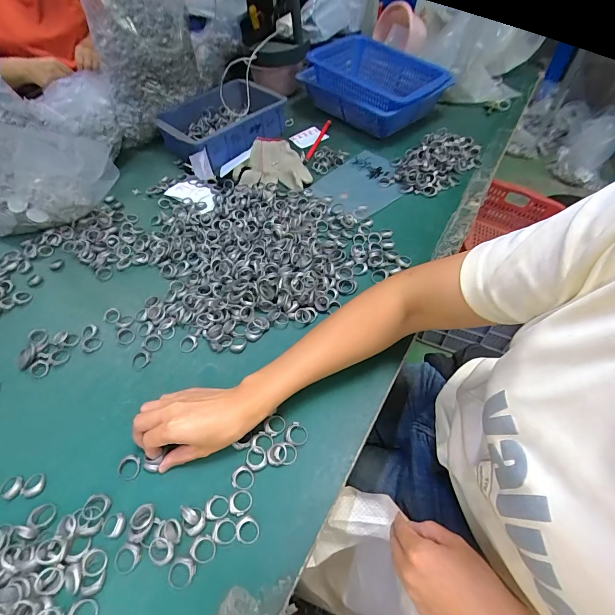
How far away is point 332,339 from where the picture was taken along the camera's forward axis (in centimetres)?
37.9

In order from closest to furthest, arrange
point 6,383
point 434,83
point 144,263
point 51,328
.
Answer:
point 6,383
point 51,328
point 144,263
point 434,83

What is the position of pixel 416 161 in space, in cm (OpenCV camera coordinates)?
(20.3, -27.3, 65.8)

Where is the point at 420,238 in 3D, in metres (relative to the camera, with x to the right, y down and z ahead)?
(0.182, -0.111, 0.568)

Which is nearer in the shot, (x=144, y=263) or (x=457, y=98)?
(x=144, y=263)

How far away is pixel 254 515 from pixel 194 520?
5.7 centimetres

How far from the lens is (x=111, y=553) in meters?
0.330

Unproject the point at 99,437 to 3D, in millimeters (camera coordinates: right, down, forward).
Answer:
(-237, 148, 402)

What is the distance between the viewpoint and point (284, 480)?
363 mm

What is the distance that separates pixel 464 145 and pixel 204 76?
71.3 cm

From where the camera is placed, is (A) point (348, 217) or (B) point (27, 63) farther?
(B) point (27, 63)

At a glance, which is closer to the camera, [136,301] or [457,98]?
[136,301]

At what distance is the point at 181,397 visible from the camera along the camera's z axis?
370 mm

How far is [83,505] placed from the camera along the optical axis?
14.04 inches

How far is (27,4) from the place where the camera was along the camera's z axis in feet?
3.417

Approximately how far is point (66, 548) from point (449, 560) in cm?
35.1

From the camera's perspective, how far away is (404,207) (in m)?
0.619

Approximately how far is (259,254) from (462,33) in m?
0.753

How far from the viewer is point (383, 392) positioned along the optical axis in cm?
41.3

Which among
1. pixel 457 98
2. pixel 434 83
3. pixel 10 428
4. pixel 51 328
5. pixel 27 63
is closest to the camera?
pixel 10 428

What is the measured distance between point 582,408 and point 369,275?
0.331 m

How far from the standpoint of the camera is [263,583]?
313mm

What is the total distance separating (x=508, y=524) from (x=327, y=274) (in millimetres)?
353
